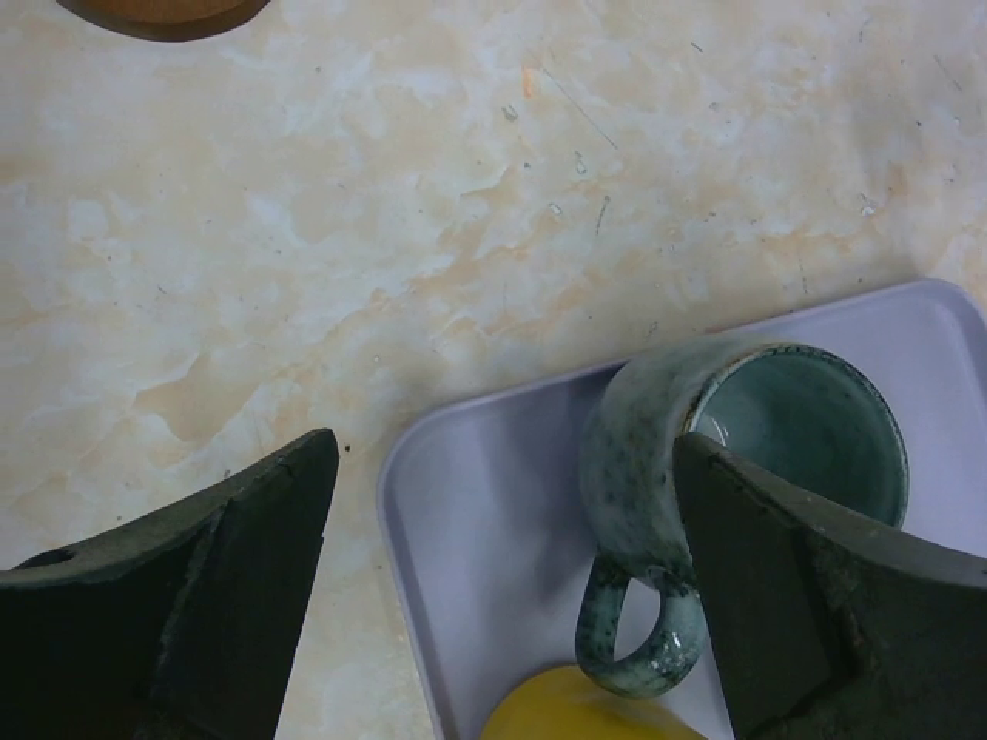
Input: If the grey-green cup @ (787,404) stays put and the pale yellow cup @ (557,705) is nudged sideways toward it, is the pale yellow cup @ (557,705) nudged left or right?
A) left B) right
Output: B) right
Input: Hauling the pale yellow cup @ (557,705) over to the grey-green cup @ (787,404), which side of the pale yellow cup @ (557,705) is the leading side, left or right?
A) left B) right
Output: B) right
Input: If the image is covered over from the bottom upward, is the pale yellow cup @ (557,705) hidden before the grey-green cup @ (787,404)?
A) yes B) no
Output: A) yes
